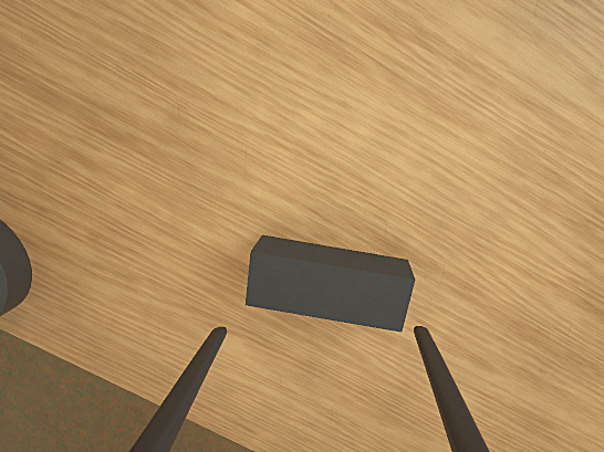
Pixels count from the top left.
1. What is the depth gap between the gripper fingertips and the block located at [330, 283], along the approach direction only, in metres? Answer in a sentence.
The approach depth from the fingertips to the block located at [330, 283] is about 0.05 m.
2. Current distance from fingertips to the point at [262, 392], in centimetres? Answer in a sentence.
The gap between the jaw tips and the point at [262, 392] is about 16 cm.
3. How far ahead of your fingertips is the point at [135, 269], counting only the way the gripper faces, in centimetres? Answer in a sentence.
The fingertips would come level with the point at [135, 269] after a forward move of 8 cm.
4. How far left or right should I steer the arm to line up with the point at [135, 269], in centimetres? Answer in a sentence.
I need to move sideways to line up with the point at [135, 269], and the move is 14 cm to the left.
